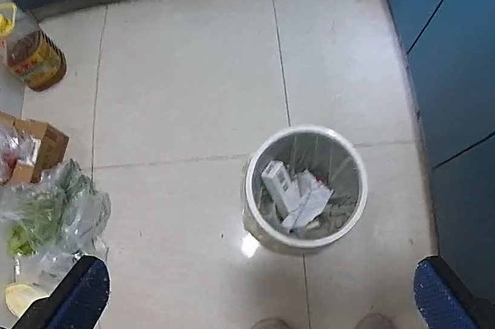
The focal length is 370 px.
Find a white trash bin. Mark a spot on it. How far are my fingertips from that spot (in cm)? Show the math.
Where the fingertips would meet: pixel (259, 245), depth: about 13.1 cm
White trash bin: pixel (308, 147), depth: about 83.1 cm
Ahead = object depth - fingertip depth = 83.1 - 13.1 = 70.0 cm
Right of the fingertips: about 11.0 cm
Down from the fingertips: about -3.7 cm
Distance = sqrt(ahead^2 + right^2 + down^2) = sqrt(70.0^2 + 11.0^2 + (-3.7)^2) = 71.0 cm
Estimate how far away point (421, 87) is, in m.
0.931
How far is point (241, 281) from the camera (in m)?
0.936
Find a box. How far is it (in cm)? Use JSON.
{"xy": [50, 141], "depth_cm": 94.7}
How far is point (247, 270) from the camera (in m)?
0.944
